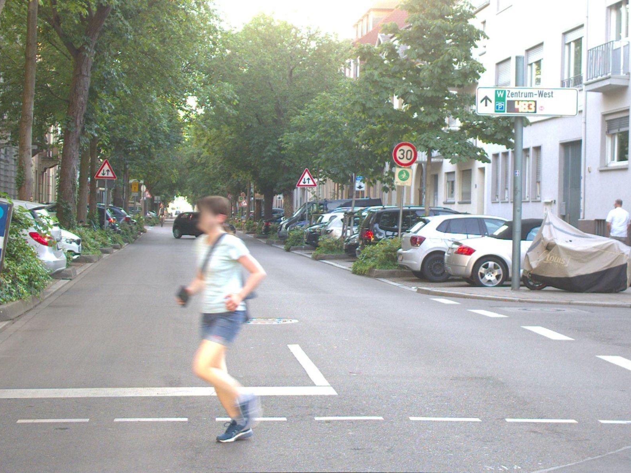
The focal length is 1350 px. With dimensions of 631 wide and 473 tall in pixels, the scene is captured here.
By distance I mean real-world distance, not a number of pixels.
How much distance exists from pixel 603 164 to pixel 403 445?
29246 mm

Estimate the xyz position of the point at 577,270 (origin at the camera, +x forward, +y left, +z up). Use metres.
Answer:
(23.60, -4.58, -0.59)

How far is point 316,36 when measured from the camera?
6421cm

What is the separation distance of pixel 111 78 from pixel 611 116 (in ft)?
44.4

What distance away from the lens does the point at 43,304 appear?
1889 cm

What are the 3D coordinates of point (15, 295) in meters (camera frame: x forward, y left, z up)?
(17.68, 3.92, -0.77)

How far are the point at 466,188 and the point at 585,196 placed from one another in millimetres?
16185

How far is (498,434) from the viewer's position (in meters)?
8.95

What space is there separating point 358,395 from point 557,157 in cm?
3217

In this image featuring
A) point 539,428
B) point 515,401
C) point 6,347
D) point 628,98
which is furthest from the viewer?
point 628,98

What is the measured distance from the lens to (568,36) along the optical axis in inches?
1597

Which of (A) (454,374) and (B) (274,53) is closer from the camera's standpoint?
(A) (454,374)

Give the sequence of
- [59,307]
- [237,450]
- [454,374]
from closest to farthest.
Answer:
[237,450] < [454,374] < [59,307]

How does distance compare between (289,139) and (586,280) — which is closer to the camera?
(586,280)

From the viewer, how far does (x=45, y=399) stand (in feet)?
33.9

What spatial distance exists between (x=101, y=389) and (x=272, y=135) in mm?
54439

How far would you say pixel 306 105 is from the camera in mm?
63682

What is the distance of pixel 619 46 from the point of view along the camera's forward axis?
34.6 meters

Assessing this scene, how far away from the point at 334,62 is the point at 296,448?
187ft

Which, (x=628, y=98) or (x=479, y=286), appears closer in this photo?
(x=479, y=286)

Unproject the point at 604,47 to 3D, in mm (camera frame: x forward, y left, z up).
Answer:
(36949, -7907, 5138)

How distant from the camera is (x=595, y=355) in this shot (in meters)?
13.6

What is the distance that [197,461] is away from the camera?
8013 mm
